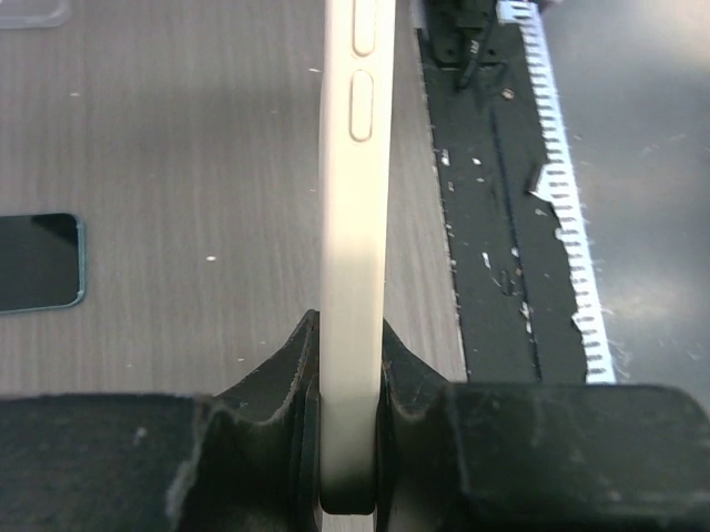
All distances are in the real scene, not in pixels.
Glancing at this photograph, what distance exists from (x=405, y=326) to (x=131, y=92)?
290 millimetres

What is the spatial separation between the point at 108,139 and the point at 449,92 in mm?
290

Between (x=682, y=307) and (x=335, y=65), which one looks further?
(x=682, y=307)

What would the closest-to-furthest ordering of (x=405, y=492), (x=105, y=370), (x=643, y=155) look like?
(x=405, y=492) → (x=105, y=370) → (x=643, y=155)

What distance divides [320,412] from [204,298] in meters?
0.266

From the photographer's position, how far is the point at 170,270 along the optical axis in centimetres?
32.7

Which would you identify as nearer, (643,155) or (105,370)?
(105,370)

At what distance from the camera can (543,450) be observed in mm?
32

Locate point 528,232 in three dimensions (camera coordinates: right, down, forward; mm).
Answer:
(148, -31, 372)

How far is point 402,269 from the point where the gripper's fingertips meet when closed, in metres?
0.208

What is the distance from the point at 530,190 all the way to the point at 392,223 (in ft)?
0.422

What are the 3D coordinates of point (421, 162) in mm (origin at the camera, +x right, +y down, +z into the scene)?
(56, -91, 374)

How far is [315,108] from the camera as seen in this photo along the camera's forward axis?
0.370 meters

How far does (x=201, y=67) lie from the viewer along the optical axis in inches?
14.26

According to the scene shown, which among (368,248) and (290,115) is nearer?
(368,248)

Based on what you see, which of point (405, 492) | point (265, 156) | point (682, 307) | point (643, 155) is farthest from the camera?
point (643, 155)

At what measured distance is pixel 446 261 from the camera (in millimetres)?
360

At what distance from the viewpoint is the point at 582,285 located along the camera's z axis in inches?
14.56

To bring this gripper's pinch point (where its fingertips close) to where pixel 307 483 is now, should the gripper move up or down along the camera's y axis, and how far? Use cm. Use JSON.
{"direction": "down", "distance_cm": 1.9}

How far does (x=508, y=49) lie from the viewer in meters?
0.407

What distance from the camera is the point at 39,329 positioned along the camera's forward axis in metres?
0.306

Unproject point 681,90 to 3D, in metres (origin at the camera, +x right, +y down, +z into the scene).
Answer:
(0.322, -0.176, 0.426)

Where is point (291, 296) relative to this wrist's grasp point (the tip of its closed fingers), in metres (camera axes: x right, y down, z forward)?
(-0.047, 0.003, 0.187)

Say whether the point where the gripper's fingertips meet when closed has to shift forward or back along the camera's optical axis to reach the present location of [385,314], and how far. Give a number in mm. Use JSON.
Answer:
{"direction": "forward", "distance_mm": 195}

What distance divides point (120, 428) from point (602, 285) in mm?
411

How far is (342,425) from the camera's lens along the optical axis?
0.082 metres

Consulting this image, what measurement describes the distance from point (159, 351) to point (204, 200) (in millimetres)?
120
